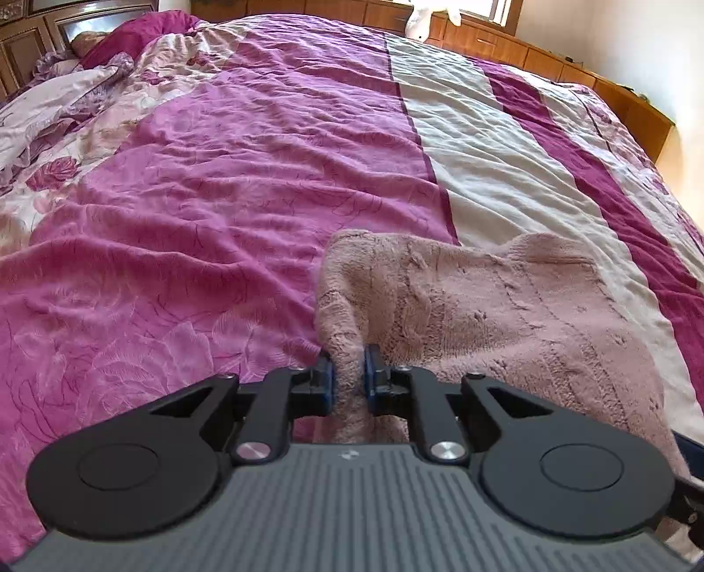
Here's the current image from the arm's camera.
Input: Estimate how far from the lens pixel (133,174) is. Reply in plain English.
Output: Measured from the camera, pixel (133,174) is 31.3 cm away.
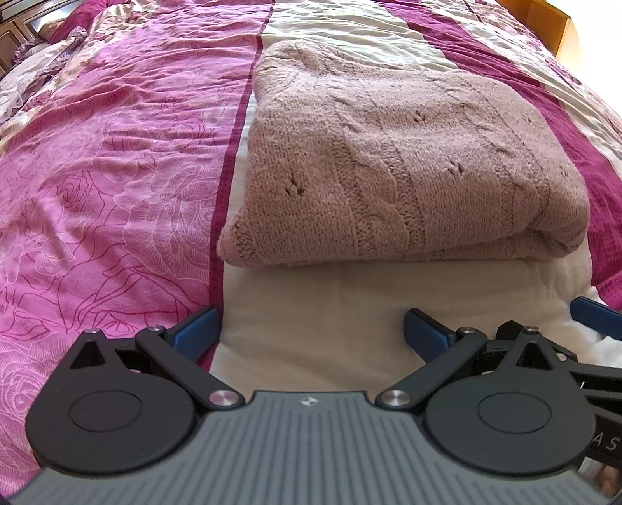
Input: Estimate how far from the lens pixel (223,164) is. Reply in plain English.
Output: Measured from the camera, pixel (223,164) is 19.3 cm away.
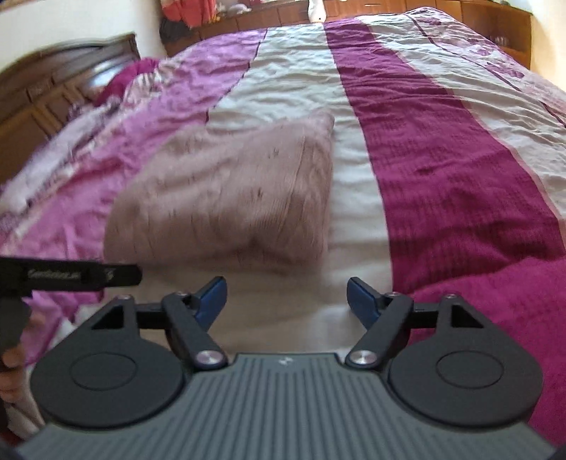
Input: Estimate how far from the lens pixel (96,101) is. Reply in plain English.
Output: Measured from the camera, pixel (96,101) is 103.0 cm away.
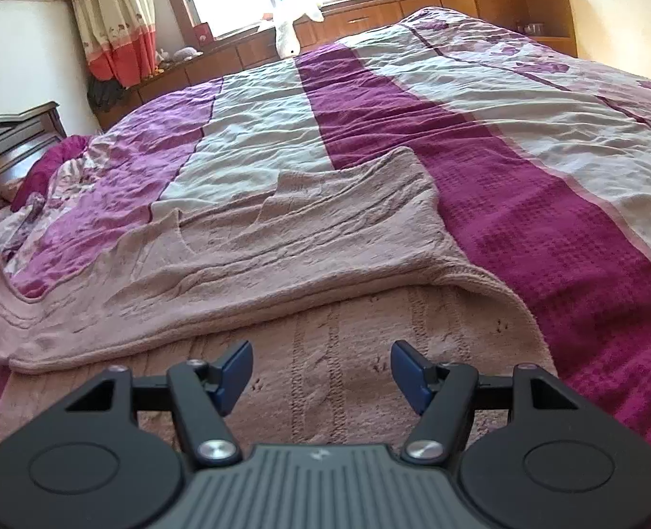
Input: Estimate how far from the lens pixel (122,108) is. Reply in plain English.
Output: Measured from the camera, pixel (122,108) is 210.9 cm away.
